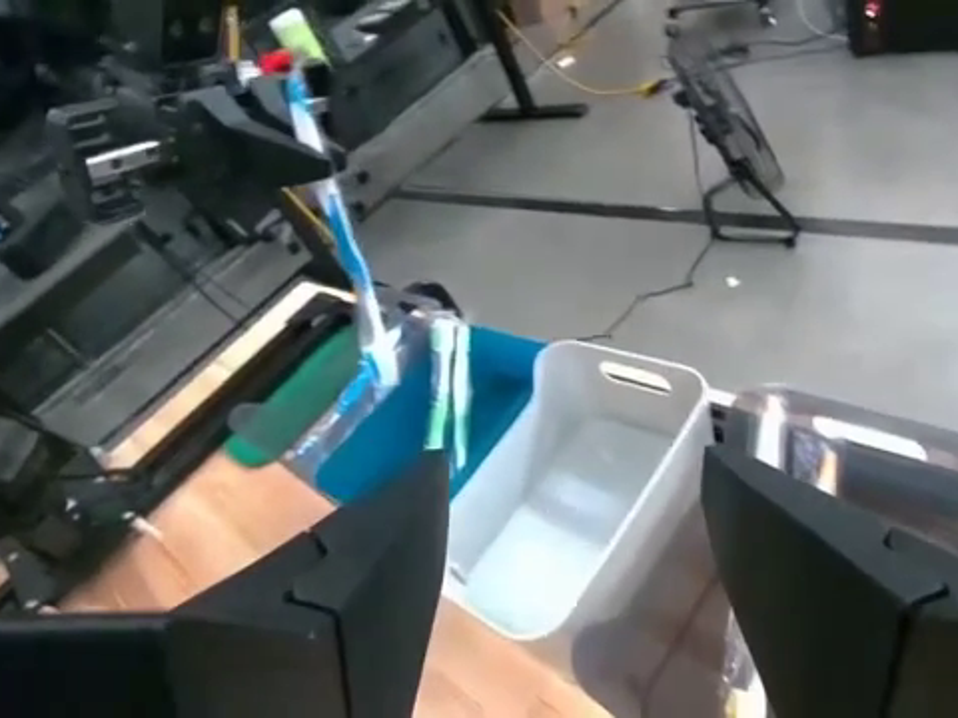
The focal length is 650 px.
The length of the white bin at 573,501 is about 0.21 m.
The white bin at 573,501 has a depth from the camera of 0.47 m.
